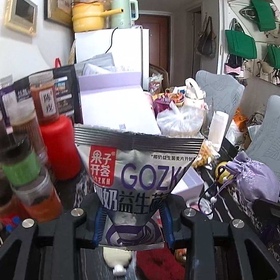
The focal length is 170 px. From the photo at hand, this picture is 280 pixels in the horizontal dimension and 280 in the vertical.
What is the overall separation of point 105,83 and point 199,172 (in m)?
0.423

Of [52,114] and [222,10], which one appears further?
[222,10]

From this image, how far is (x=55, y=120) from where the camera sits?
13.71 inches

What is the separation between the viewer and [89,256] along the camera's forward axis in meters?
0.234

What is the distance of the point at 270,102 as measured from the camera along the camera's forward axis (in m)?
0.573

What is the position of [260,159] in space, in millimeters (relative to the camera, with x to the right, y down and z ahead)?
(544, 91, 598)

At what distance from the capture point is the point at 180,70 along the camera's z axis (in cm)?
338.8

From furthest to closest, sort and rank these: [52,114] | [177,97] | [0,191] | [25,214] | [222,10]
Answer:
[222,10] → [177,97] → [52,114] → [25,214] → [0,191]

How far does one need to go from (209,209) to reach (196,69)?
3057 mm

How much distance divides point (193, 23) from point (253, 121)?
218.1 cm

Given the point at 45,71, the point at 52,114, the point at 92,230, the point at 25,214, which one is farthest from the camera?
the point at 45,71

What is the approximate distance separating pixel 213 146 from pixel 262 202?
417mm

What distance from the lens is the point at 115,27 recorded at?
3.048 ft

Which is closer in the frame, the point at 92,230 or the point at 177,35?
the point at 92,230

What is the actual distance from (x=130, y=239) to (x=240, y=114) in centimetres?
232.5

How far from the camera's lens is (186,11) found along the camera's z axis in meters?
2.456

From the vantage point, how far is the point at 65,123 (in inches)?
14.13

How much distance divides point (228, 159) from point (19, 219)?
0.575 metres

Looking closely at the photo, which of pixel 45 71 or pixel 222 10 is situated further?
pixel 222 10

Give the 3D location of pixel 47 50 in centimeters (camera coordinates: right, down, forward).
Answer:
(-46.9, -46.4, 66.7)

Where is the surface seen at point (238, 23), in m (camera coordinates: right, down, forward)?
(1.273, -1.463, 1.429)

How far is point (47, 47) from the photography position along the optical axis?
0.658 meters

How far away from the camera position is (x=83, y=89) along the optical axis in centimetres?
53.3
